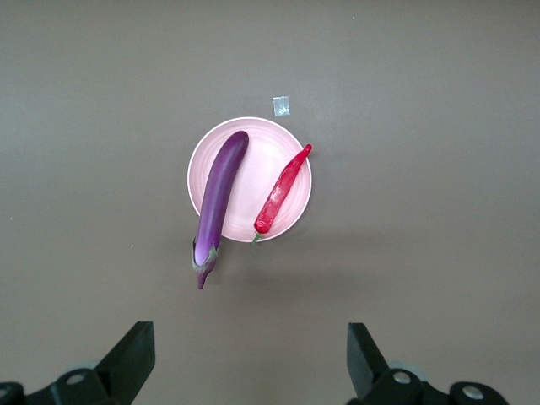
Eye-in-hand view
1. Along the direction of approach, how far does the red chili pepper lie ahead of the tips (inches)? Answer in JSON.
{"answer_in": 13.7}
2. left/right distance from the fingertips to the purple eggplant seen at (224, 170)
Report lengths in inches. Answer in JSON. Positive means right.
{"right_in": -2.5}
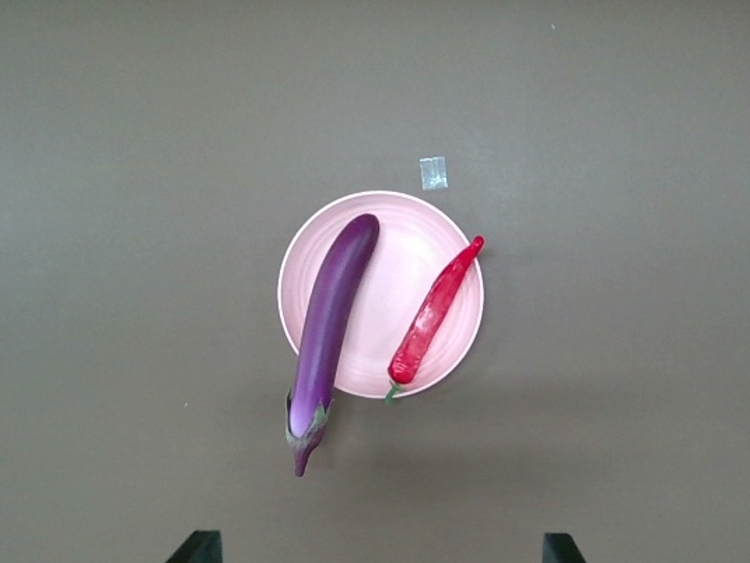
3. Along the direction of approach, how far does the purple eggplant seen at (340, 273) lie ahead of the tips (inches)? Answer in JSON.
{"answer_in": 13.1}
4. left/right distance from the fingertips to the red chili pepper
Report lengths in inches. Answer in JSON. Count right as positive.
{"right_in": 1.0}
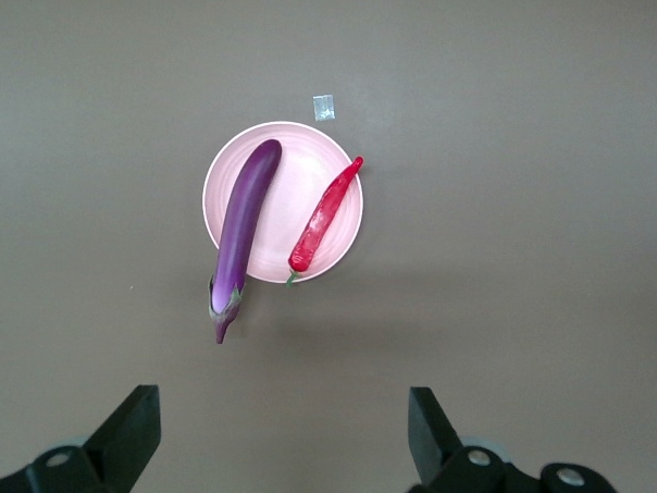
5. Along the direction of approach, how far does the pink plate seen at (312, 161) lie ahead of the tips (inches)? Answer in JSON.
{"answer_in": 14.4}
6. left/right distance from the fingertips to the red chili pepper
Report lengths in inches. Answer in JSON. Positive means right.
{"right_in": 1.0}
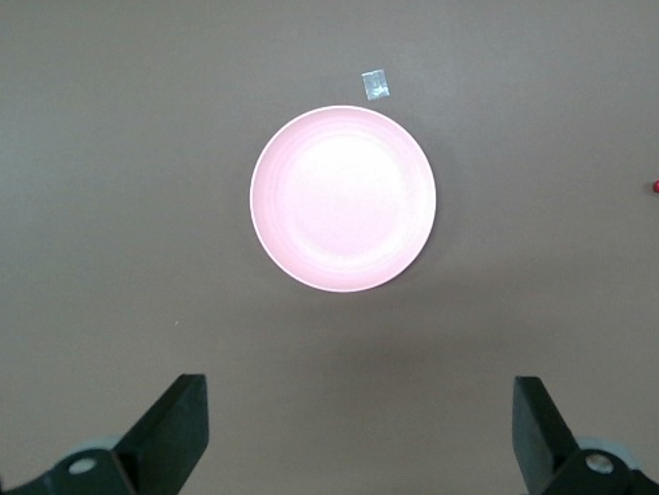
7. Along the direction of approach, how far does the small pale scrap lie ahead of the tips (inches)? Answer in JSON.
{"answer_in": 16.1}
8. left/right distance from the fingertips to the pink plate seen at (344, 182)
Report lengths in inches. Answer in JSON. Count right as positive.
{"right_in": -1.7}
